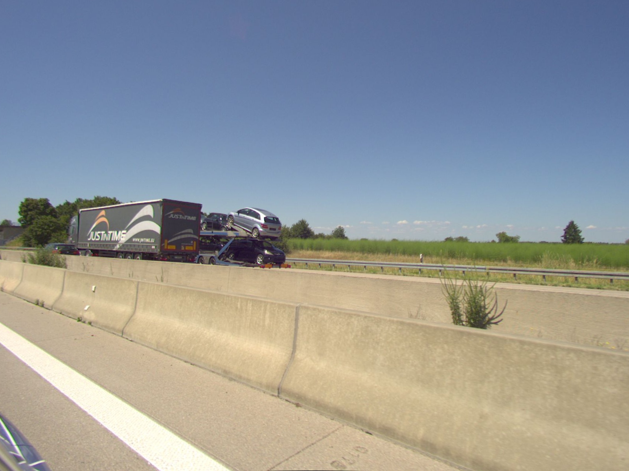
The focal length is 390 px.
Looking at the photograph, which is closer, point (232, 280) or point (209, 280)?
point (232, 280)

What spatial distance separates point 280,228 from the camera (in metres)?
22.7

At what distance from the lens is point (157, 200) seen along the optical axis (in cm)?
2296

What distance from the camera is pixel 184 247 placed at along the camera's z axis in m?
21.1

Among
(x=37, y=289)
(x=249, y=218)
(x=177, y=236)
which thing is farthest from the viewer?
(x=249, y=218)

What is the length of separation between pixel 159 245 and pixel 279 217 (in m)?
7.07

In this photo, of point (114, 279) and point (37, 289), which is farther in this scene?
point (114, 279)

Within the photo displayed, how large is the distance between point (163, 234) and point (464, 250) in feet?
75.6

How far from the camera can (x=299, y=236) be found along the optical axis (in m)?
23.4

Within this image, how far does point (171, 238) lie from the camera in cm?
2171

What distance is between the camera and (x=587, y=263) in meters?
25.8

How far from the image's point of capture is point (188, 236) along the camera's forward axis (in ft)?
70.3

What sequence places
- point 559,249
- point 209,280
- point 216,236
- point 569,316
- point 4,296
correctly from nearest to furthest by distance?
point 569,316 → point 209,280 → point 4,296 → point 216,236 → point 559,249

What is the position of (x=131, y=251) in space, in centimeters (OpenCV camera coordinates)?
(-1169, 100, 2499)

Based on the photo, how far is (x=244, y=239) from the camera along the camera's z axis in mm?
24707

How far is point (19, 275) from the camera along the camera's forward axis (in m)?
11.0

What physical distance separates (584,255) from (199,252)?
25.0 metres

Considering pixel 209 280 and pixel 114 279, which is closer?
pixel 209 280

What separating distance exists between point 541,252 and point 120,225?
29503 millimetres

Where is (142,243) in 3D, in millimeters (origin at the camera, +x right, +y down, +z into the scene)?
(-10532, 441, 23950)

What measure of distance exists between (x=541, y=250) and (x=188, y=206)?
955 inches

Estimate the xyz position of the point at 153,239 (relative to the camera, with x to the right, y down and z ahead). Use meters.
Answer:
(-9.55, 0.22, 23.18)

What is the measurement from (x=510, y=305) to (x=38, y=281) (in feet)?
34.1
